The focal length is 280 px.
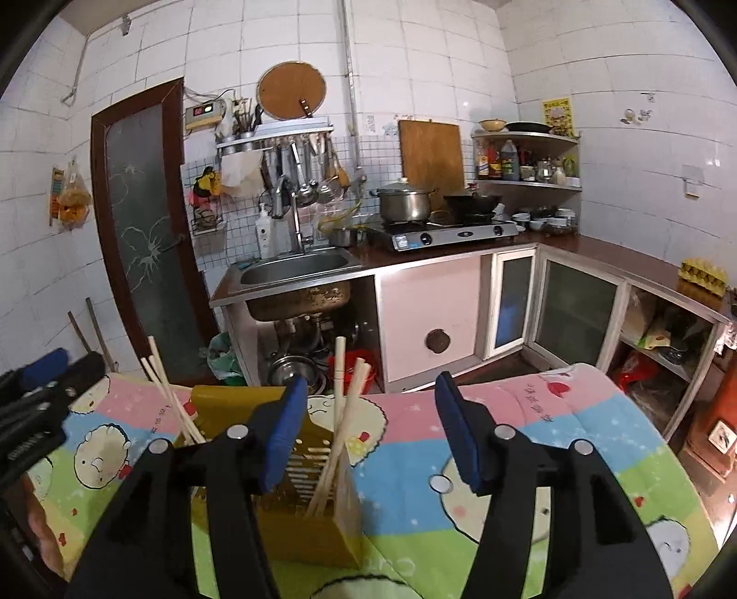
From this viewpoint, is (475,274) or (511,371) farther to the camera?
(511,371)

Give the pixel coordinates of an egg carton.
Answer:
(702, 270)

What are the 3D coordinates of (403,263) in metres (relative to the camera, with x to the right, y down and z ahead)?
(0.125, -0.146, 1.053)

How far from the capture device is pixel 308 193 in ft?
4.238

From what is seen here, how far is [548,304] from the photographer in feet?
4.297

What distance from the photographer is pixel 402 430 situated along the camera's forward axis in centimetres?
32.9

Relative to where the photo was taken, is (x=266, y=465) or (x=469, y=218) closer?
(x=266, y=465)

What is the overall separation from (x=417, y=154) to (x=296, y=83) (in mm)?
805

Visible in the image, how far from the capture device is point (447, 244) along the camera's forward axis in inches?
47.93

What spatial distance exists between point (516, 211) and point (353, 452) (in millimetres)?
2008

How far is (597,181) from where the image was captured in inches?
47.82

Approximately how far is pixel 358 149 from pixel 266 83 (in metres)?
0.644

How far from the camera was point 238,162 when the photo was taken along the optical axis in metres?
1.081

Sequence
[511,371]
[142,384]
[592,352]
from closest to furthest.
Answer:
1. [142,384]
2. [592,352]
3. [511,371]

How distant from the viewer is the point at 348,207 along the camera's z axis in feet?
4.754

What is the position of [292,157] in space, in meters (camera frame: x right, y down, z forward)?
(-0.381, -0.714, 1.233)

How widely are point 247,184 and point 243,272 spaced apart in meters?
0.418

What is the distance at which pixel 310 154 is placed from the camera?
127.9 cm
